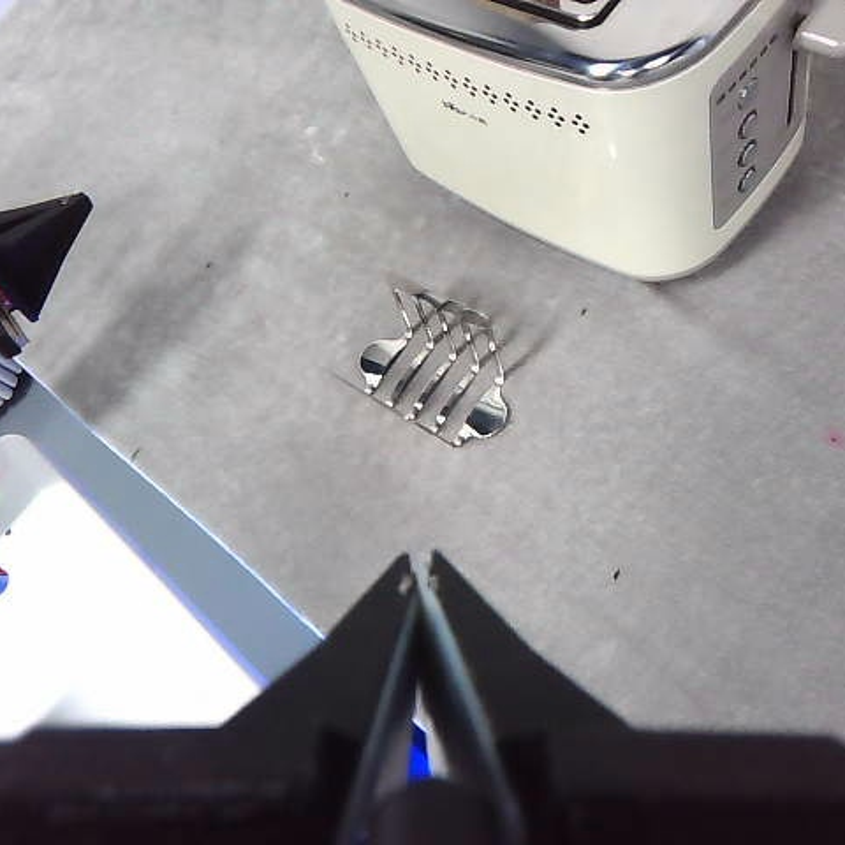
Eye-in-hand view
lateral offset of the toaster from the gripper fingers? Report lengths in cm. No need to be exact.
Right 9 cm
To aim straight at the toaster, how far up or down in the gripper's frame should the gripper travel? Report lengths in cm. No need to be exact.
Up 6 cm
How far does the TCP still need to travel forward to reach the level of the toaster? Report lengths in cm. No need to be exact.
~27 cm
